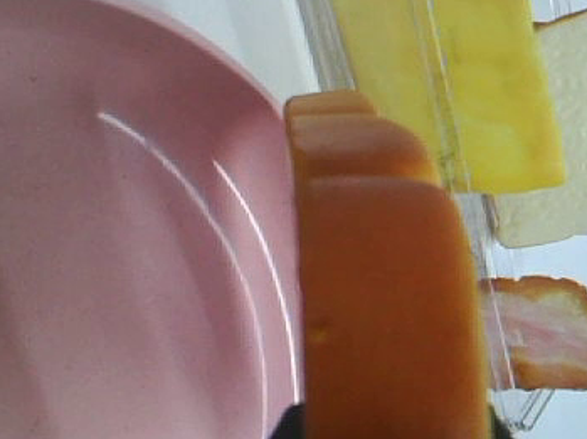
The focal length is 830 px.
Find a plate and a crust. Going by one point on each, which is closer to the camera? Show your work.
Plate: at (49, 298), depth ≈ 19.6 cm
Crust: at (387, 365), depth ≈ 8.0 cm
Comparison: 8.0 < 19.6
Answer: crust
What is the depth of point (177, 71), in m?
0.20
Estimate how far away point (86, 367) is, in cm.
20.4
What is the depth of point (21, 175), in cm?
19.0
